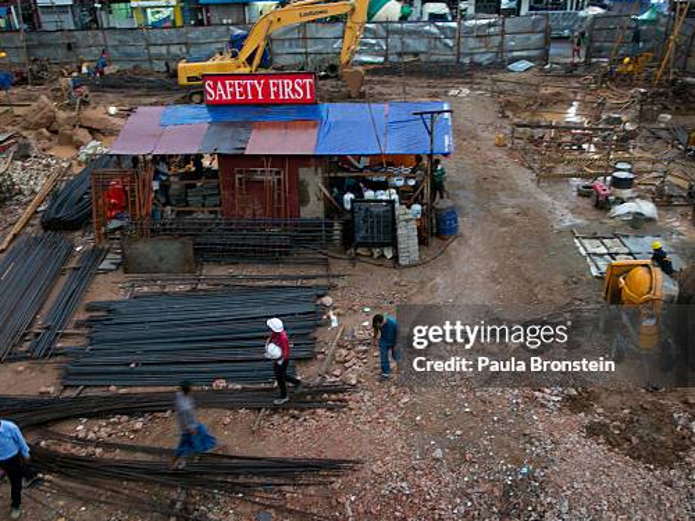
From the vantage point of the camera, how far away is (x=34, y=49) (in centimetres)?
3249

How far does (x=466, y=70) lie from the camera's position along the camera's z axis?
31.1 m

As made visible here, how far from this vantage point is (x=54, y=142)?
2143 centimetres

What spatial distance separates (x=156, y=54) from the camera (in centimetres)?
3237

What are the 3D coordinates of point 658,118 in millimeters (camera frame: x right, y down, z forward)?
(11412, -5224, 22973)

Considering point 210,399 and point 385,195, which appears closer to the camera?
point 210,399

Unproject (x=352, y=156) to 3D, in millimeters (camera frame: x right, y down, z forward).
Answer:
(114, -2593, 15180)

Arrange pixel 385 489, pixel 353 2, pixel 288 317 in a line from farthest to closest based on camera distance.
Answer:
pixel 353 2
pixel 288 317
pixel 385 489

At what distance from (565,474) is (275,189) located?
918 centimetres

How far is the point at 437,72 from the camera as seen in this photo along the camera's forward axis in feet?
101

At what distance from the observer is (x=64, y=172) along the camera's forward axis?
18.8 m

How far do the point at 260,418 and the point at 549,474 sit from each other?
4178 millimetres

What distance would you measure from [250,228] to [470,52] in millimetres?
22000

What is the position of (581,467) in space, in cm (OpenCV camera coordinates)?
(313, 277, 839)

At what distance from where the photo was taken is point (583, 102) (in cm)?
2479

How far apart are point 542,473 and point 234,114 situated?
11260 mm

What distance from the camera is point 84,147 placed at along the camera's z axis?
2066 centimetres

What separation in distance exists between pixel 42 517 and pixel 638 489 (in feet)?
25.4

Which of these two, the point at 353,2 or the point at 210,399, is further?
the point at 353,2

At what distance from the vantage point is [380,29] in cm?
3197

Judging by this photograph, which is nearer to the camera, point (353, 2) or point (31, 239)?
point (31, 239)

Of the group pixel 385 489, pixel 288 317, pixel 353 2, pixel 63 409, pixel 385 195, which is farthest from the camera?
pixel 353 2

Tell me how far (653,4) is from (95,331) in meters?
39.5
